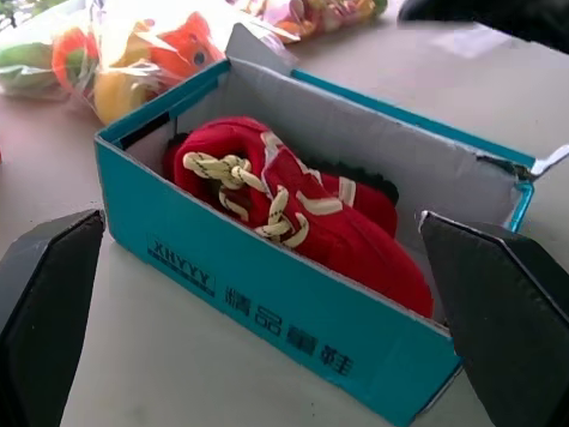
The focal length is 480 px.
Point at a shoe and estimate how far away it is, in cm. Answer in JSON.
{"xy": [232, 163], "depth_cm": 25.8}
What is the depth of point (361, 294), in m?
0.193
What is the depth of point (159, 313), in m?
0.263
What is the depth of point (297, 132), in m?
0.318
